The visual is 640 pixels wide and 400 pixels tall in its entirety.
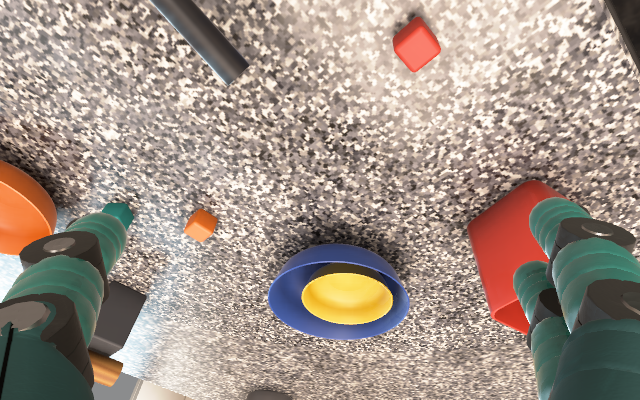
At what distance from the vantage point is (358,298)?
54.4 cm

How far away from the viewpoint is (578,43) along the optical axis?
1.006 ft

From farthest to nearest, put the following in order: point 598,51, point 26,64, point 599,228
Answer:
point 26,64 > point 598,51 > point 599,228

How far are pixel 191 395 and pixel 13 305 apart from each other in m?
0.978

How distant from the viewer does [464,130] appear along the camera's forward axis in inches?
14.50

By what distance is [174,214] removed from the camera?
0.482m

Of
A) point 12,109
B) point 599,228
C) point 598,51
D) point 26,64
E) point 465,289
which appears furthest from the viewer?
point 465,289

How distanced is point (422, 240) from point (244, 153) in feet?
0.800

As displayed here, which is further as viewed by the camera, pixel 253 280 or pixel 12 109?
pixel 253 280

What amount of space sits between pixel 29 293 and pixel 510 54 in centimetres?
35.2

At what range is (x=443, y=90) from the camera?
342 mm

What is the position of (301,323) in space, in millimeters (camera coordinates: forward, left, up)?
(541, 26, -176)

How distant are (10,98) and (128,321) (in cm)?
34.7

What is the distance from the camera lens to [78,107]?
38.4cm

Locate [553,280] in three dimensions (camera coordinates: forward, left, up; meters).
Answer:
(0.100, -0.062, -0.021)

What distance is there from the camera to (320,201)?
44.7cm

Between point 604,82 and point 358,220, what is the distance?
10.69 inches

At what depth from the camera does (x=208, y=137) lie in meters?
0.397

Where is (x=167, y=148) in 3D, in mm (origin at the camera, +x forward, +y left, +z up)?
(411, 165, 56)

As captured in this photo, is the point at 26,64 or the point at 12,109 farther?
the point at 12,109

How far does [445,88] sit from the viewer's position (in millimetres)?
341

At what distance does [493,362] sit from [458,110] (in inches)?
20.91

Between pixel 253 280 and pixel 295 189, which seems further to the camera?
pixel 253 280
